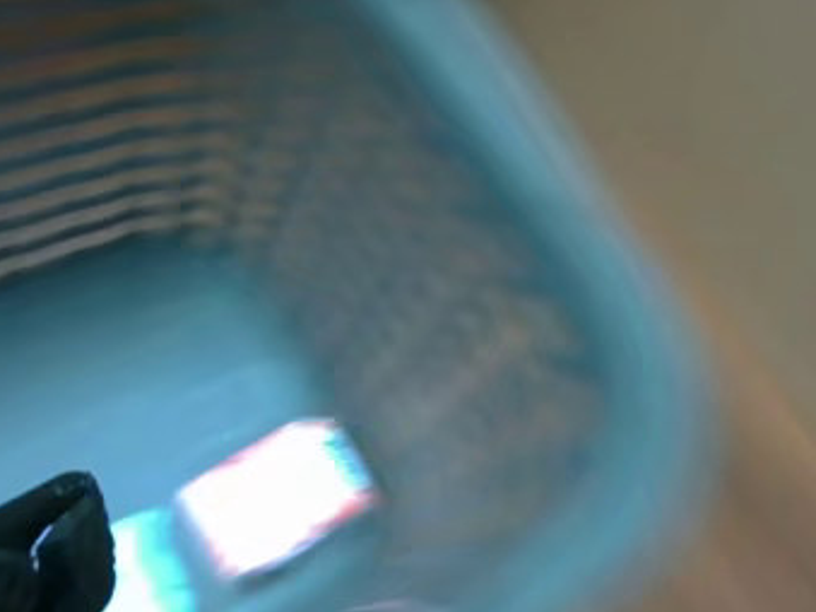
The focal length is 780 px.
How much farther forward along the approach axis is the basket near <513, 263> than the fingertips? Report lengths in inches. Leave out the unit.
7.3

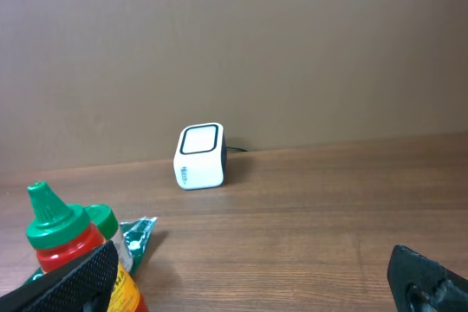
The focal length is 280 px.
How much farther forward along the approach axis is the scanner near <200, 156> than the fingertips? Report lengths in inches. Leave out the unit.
15.6

